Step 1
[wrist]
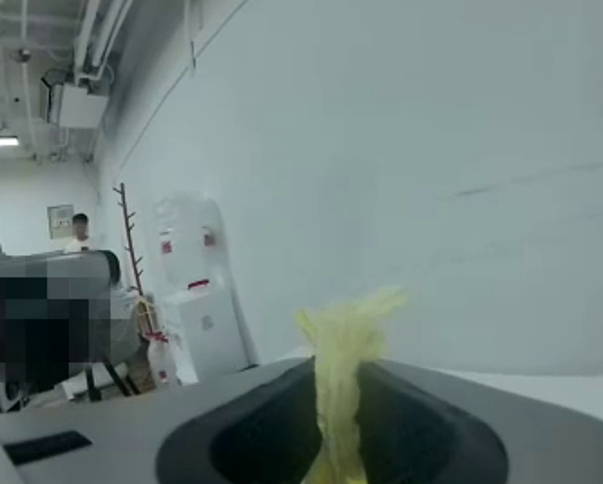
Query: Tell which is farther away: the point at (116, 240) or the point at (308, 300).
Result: point at (116, 240)
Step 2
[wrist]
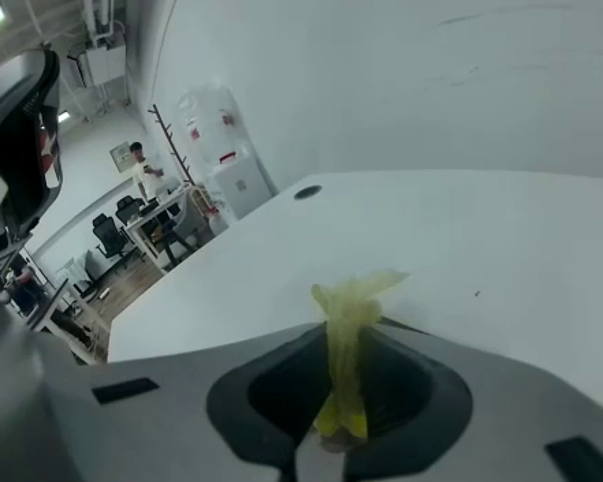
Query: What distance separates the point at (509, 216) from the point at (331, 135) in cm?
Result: 71.2
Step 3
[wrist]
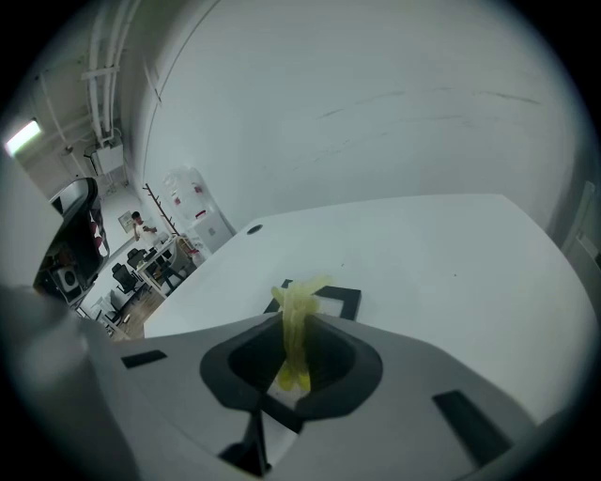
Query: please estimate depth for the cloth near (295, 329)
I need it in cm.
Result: 9.8
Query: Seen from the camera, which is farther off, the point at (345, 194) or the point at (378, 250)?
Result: point at (345, 194)
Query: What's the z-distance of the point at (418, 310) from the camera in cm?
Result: 11.7
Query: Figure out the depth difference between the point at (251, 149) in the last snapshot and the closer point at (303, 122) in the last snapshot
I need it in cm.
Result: 19.1
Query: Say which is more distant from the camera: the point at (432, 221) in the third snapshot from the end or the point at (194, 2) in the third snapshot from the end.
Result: point at (194, 2) in the third snapshot from the end
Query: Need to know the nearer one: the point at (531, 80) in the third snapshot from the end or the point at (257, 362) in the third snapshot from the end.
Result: point at (531, 80) in the third snapshot from the end
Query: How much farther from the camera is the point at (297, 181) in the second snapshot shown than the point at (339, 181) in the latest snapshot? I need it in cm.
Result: 46.8
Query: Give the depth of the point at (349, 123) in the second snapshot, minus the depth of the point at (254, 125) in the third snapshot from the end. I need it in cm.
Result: -44.4
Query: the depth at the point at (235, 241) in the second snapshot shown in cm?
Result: 40.4
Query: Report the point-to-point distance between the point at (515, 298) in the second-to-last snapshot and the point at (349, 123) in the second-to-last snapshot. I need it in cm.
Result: 71.8
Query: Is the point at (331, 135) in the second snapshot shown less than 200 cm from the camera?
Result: yep
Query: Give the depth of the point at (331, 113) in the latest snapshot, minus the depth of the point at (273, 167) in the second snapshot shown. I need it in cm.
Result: -72.3
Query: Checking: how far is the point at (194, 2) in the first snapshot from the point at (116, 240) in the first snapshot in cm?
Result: 304.9
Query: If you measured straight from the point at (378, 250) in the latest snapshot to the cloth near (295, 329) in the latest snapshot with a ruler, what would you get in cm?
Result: 18.4
